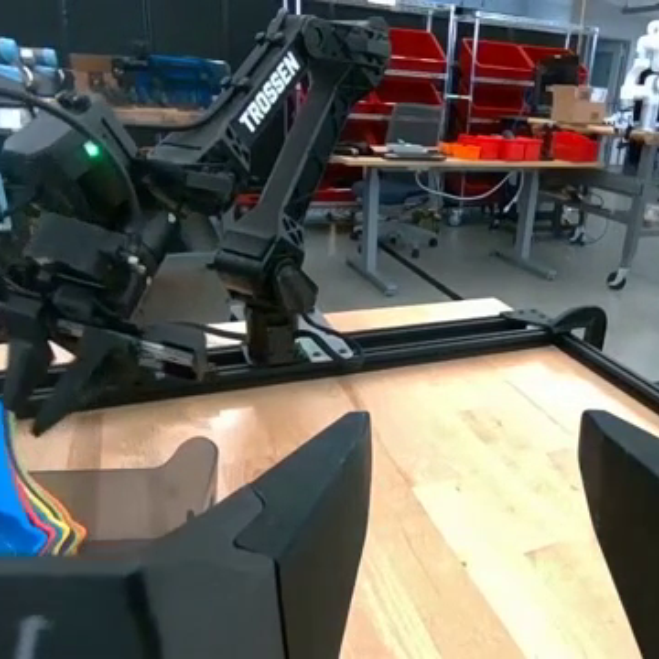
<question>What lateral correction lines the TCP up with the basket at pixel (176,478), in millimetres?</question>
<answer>204 to the left</answer>
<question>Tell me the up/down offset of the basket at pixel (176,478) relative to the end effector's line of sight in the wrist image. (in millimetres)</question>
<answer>221 down</answer>
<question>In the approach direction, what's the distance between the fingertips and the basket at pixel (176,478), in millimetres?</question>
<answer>306</answer>
